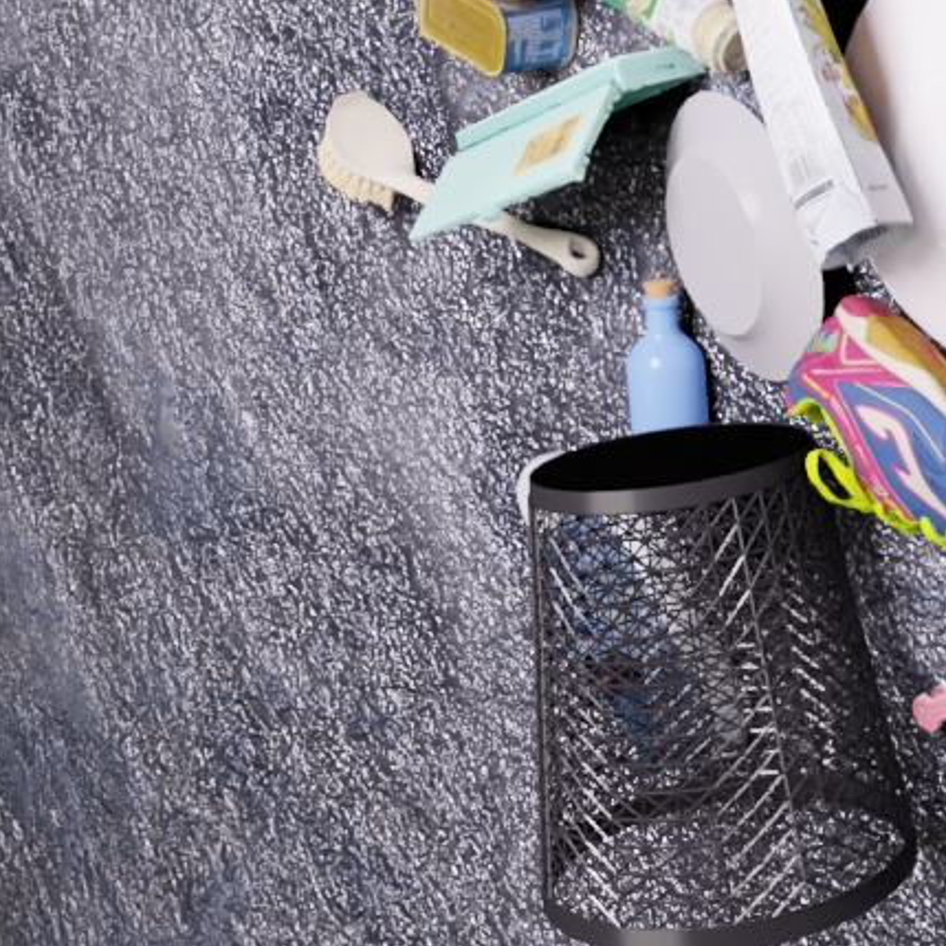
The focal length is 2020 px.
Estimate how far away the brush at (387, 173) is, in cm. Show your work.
Opposite edges: (332, 104), (594, 274)
Real size across the view ~ 21.3 cm
Size in the image = sqrt((594 - 332)**2 + (274 - 104)**2) = 312 px
Depth = focal length * real size / size in the image = 2020 * 21.3 / 312 = 137.9 cm
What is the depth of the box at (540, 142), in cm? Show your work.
Opposite edges: (421, 208), (707, 69)
Real size across the view ~ 19.1 cm
Size in the image = sqrt((707 - 421)**2 + (208 - 69)**2) = 318 px
Depth = focal length * real size / size in the image = 2020 * 19.1 / 318 = 121.3 cm
